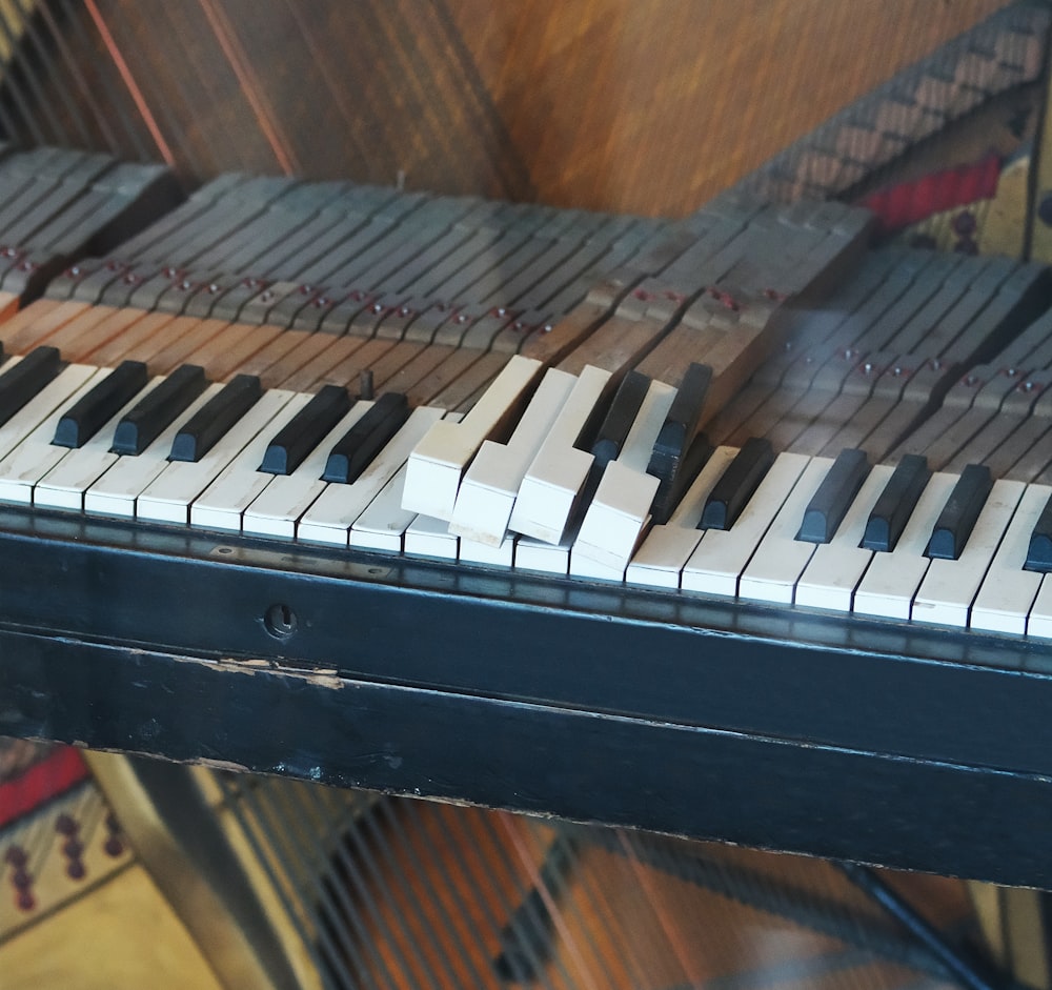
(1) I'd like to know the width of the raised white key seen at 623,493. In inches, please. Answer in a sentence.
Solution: The physical width of the raised white key seen at 623,493 comes out to 0.9 inches.
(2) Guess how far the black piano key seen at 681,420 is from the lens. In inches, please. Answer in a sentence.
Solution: Measured from the camera, the black piano key seen at 681,420 is 40.3 inches away.
